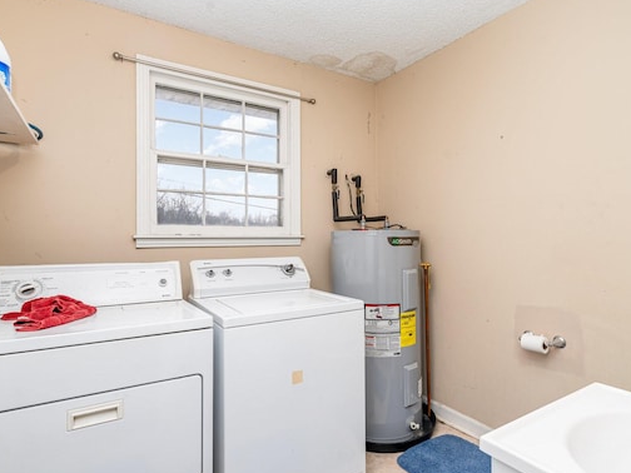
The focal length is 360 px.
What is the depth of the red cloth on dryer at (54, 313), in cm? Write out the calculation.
Edge pixels: (4, 321), (85, 303)
Physical size ≈ 32.1 cm
Apparent size = sqrt((85 - 4)^2 + (321 - 303)^2) = 83 px
Depth = focal length * physical size / apparent size = 360 * 32.1 / 83 = 139.2 cm
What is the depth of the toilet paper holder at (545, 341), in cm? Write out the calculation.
Edge pixels: (517, 340), (565, 339)
Physical size ≈ 24.1 cm
Apparent size = sqrt((565 - 517)^2 + (340 - 339)^2) = 48 px
Depth = focal length * physical size / apparent size = 360 * 24.1 / 48 = 180.8 cm
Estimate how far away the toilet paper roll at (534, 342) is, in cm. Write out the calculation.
Edge pixels: (518, 337), (549, 348)
Physical size ≈ 16.6 cm
Apparent size = sqrt((549 - 518)^2 + (348 - 337)^2) = 33 px
Depth = focal length * physical size / apparent size = 360 * 16.6 / 33 = 181.1 cm
